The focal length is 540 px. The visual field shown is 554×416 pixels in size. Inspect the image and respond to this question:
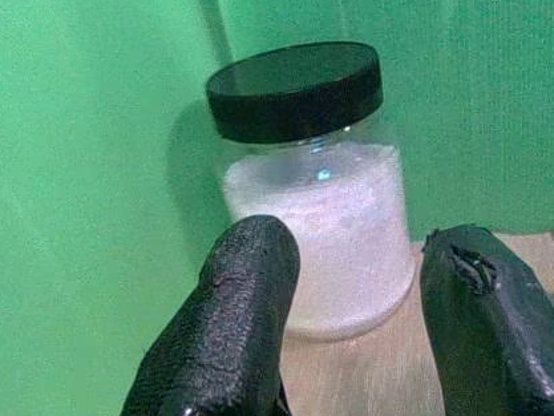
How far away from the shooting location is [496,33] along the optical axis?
318mm

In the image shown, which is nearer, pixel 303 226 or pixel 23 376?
pixel 23 376

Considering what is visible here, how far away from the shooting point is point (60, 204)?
0.234m

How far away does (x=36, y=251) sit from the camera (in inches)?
8.71

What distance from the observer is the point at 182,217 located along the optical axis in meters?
0.316

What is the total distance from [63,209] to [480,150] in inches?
10.24

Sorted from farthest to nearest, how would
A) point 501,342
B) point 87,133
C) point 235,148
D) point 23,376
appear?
point 235,148 > point 87,133 > point 23,376 > point 501,342

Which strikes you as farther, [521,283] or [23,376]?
[23,376]

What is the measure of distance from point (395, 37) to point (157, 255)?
0.194 metres

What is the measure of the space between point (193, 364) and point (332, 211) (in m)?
0.228

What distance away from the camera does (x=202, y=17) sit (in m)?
0.342

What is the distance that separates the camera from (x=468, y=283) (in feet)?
0.244

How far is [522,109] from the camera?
13.24 inches

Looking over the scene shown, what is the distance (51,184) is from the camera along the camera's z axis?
0.230 meters

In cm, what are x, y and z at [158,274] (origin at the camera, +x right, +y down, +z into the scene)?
(-6.3, 3.5, 29.4)

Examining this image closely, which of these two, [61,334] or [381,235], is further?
[381,235]

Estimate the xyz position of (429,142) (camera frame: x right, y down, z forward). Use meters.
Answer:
(0.103, -0.044, 0.358)

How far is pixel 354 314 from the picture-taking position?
1.046ft

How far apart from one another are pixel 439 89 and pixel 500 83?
38 millimetres

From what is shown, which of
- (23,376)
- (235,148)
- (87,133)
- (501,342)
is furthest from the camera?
(235,148)

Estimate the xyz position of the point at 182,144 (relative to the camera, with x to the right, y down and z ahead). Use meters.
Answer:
(-0.055, -0.037, 0.319)

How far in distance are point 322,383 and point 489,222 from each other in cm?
17.2

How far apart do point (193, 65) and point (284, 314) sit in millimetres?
277
